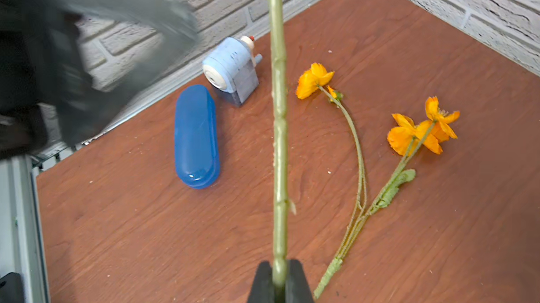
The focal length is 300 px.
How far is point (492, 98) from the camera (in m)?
0.425
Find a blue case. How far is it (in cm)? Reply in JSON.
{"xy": [197, 151], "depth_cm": 41.2}
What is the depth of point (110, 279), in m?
0.374
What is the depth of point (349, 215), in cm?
36.9
